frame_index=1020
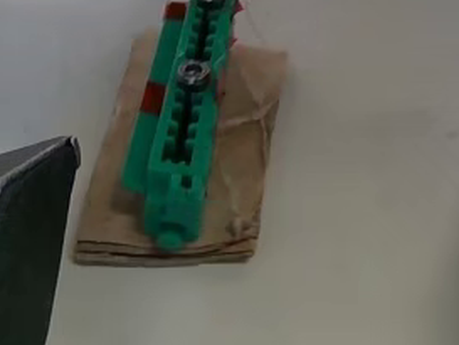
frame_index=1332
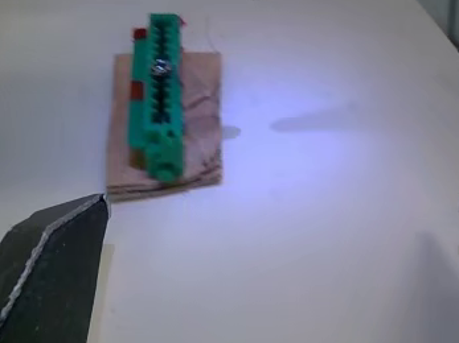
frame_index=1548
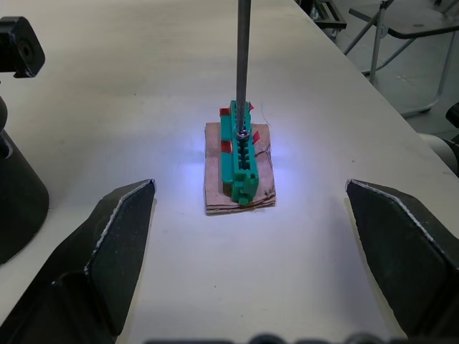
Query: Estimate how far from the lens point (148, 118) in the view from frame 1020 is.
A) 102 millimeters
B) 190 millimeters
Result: A)
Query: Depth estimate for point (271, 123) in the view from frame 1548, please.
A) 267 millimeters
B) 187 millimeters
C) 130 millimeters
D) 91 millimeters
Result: C)
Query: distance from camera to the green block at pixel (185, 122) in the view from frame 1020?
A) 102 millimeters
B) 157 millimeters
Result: A)
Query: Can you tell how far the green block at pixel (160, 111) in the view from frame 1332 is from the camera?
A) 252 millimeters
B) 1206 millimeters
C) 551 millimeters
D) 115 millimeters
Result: D)
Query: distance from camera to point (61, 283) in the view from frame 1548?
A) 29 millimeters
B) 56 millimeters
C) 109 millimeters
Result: B)
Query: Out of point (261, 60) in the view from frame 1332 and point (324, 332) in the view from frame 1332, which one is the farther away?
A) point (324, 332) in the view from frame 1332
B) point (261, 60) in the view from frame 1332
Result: B)
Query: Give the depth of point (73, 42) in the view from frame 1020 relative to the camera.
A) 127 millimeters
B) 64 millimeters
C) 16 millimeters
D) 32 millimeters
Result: A)
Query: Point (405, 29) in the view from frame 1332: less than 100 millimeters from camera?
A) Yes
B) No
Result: B)
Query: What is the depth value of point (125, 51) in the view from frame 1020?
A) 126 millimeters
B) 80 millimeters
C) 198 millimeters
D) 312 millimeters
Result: A)
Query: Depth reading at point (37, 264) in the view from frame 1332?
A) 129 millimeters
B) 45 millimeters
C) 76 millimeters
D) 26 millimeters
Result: C)
